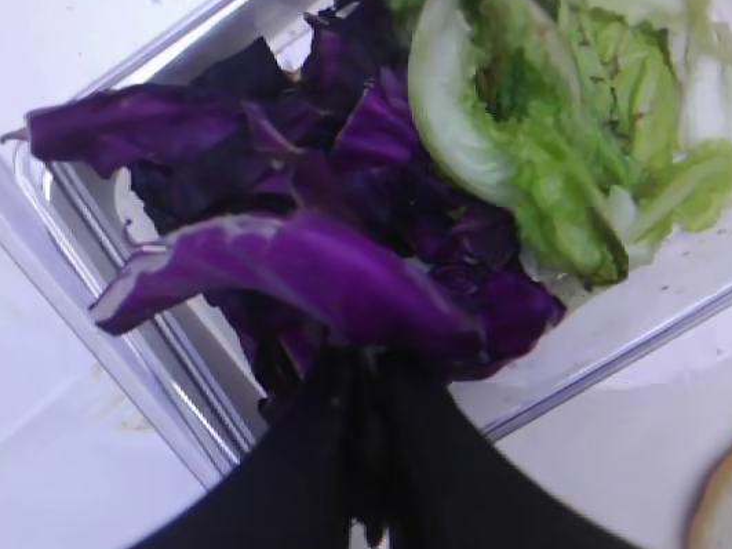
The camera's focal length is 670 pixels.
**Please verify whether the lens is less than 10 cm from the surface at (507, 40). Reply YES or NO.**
NO.

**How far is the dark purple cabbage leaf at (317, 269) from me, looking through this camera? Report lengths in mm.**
106 mm.

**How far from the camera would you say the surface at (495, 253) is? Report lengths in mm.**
206 mm.

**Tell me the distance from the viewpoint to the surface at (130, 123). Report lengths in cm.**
17.2 cm.

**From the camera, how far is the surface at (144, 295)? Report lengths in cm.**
11.2 cm.

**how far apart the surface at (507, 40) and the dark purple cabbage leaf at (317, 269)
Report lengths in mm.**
109 mm.

